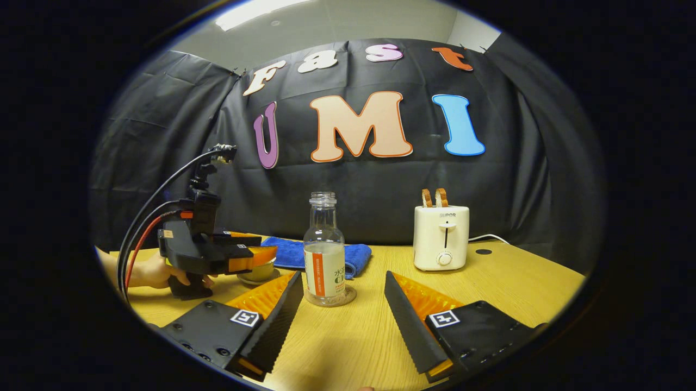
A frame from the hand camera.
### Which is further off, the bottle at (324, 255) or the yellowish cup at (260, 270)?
yellowish cup

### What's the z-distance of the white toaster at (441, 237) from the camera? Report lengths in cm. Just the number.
33.4

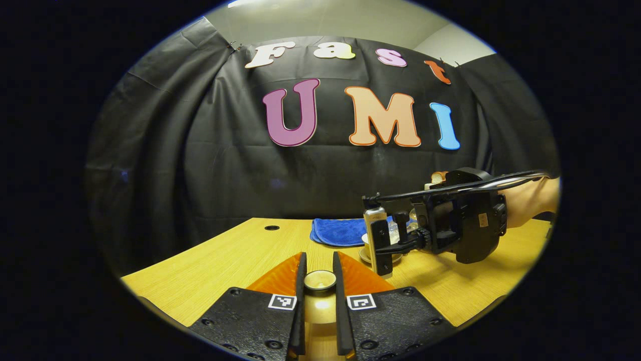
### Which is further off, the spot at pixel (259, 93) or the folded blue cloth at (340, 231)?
spot at pixel (259, 93)

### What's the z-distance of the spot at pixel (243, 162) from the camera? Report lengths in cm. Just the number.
63.6

